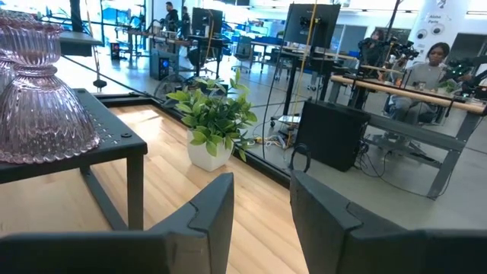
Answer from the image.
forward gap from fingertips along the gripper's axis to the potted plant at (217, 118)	305mm
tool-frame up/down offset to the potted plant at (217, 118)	57mm down
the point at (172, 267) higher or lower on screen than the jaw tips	lower
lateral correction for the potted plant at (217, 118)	left
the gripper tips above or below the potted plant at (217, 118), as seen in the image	below
